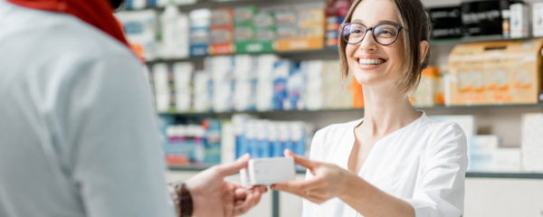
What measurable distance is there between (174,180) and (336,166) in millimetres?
3121

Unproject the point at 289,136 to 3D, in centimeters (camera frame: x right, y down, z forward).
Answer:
(13, 21, 396)

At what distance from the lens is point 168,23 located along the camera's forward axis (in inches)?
174

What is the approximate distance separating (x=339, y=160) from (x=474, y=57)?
7.00 ft

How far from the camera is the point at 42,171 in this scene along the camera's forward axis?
71cm

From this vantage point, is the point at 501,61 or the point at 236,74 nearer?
the point at 501,61

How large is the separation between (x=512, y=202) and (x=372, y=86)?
1.98 metres

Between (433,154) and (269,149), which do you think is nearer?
(433,154)

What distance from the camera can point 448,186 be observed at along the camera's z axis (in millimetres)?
1462

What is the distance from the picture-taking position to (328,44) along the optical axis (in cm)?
400

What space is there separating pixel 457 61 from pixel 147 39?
242cm

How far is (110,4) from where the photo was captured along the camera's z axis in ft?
2.97

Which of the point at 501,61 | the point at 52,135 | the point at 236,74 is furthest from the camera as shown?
the point at 236,74

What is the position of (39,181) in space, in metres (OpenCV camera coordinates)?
(-0.30, 0.09, 0.71)

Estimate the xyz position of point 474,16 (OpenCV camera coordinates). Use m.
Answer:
(1.31, -0.59, 3.54)

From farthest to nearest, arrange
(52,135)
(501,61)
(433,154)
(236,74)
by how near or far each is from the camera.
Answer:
(236,74)
(501,61)
(433,154)
(52,135)

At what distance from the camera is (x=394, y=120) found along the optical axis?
1.73m

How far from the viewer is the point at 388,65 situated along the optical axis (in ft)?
5.36

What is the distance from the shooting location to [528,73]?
3373mm

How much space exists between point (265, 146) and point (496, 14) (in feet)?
5.87

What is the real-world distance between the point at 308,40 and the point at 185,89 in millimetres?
1065

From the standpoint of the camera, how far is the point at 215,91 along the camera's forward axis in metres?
4.26

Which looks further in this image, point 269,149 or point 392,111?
point 269,149
